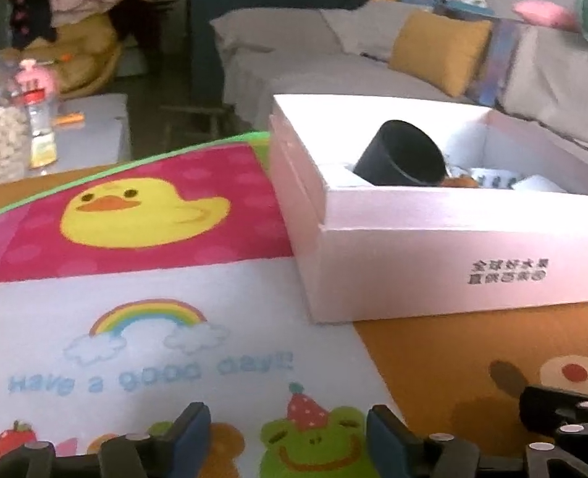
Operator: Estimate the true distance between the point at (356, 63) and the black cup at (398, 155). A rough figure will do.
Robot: 146 centimetres
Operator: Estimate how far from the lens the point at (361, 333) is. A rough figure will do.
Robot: 21 centimetres
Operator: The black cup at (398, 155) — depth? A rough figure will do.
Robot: 26 centimetres
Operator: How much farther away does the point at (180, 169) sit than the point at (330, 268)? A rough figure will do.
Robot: 19 centimetres
